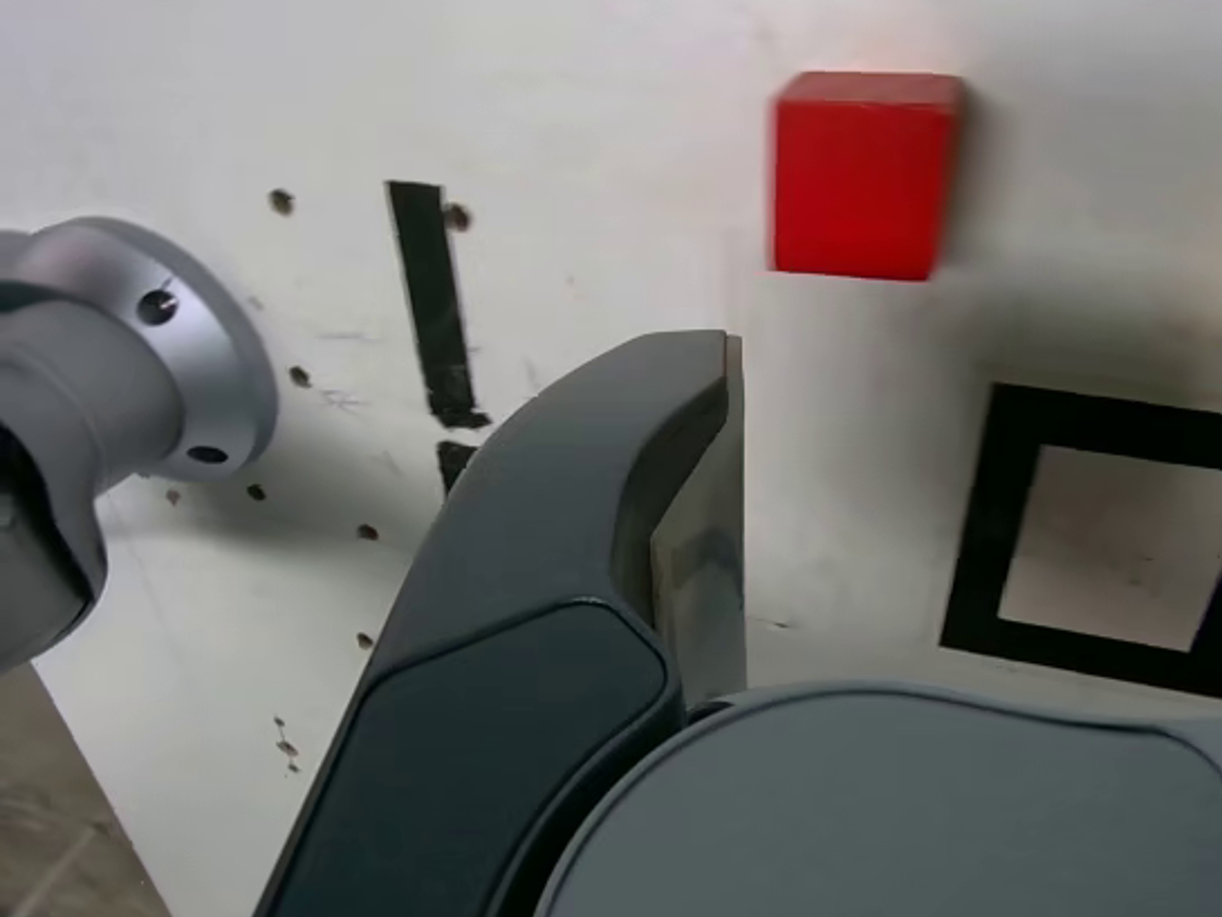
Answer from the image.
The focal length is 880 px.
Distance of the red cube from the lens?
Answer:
About 7.4 inches from the camera.
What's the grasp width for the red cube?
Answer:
My estimate is 1.5 inches.
